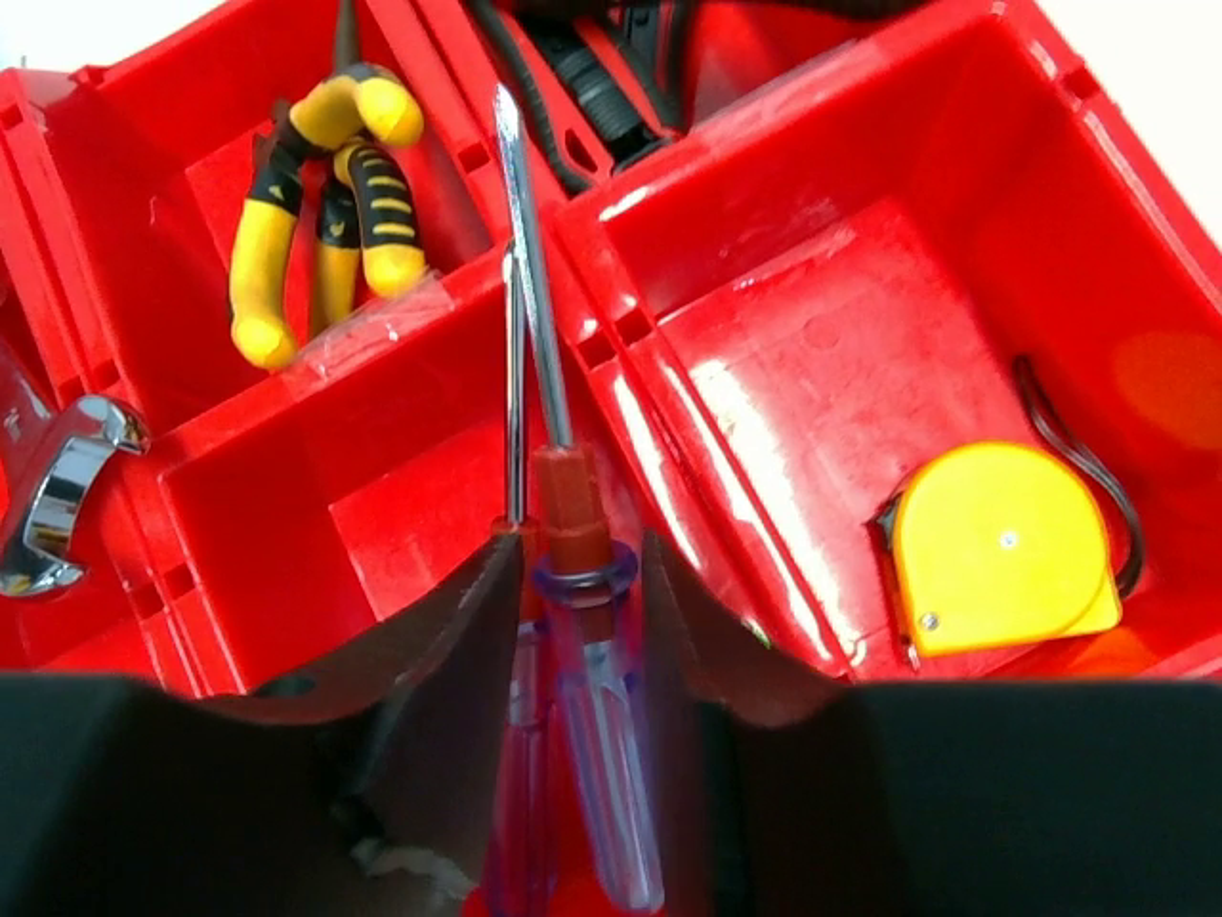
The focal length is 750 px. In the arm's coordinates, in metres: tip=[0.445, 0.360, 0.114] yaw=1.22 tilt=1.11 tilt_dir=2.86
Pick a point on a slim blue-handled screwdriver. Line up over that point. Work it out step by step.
Slim blue-handled screwdriver: pixel (575, 575)
Going straight down, the gripper lands at: (579, 553)
Error right in the image ≈ 0.001 m
Error up in the image ≈ -0.006 m
Image right, in the arm's axes = (cos(yaw), sin(yaw)) = (cos(1.22), sin(1.22)) = (0.344, 0.939)
Image up, in the arm's axes = (-sin(yaw), cos(yaw)) = (-0.939, 0.344)
Move = error right × image right + error up × image up = 0.001 × (0.344, 0.939) + (-0.006) × (-0.939, 0.344) = (0.006, -0.001) m
Target = tip + move = (0.445, 0.360) + (0.006, -0.001) = (0.451, 0.359) m
Length of the move = √(0.006² + (-0.001)²) = 0.006 m
Lined up already (within 0.02 m)? 0.006 < 0.02, so yes
